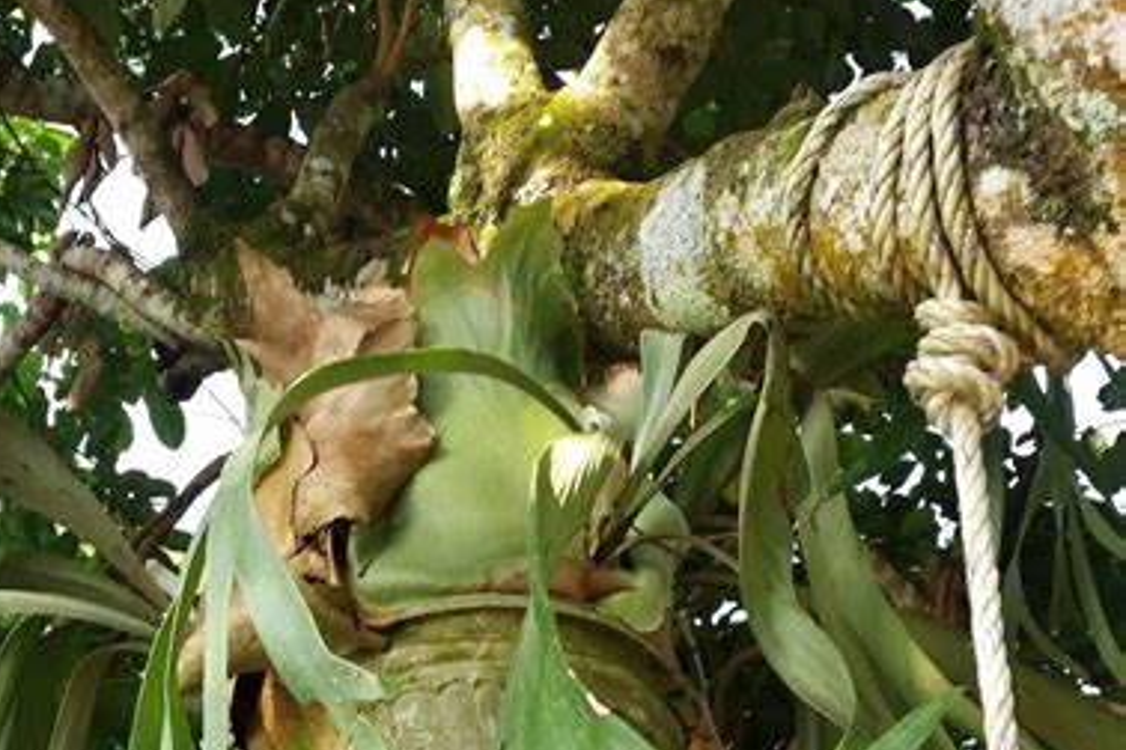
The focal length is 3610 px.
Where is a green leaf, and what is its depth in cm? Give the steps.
Pixel: (775, 558)
Edges: (770, 340), (817, 712)
Size in pixels = sqrt((817 - 770)^2 + (712 - 340)^2) = 375 px
Physical size: about 21.1 cm
Distance from the camera = focal length * physical size / size in pixels = 3610 * 21.1 / 375 = 203.1 cm
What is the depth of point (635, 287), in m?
2.10
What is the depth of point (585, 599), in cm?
209.7
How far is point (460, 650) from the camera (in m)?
2.08
